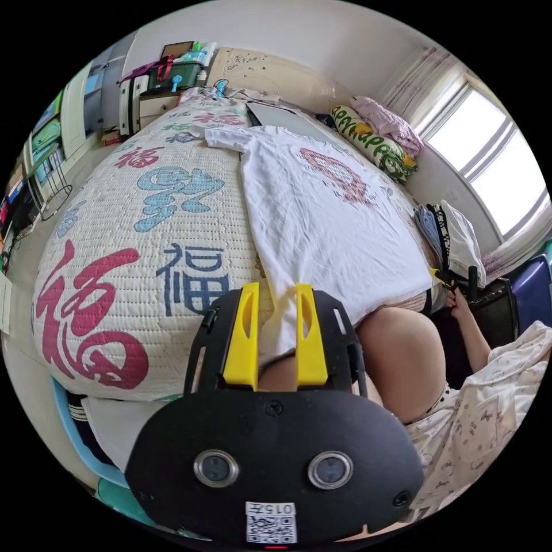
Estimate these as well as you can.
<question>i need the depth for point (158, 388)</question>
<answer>21.8 centimeters.</answer>
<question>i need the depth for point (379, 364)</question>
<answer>28.8 centimeters.</answer>
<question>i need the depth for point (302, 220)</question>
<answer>38.9 centimeters.</answer>
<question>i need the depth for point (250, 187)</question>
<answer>39.6 centimeters.</answer>
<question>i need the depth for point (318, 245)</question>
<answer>37.1 centimeters.</answer>
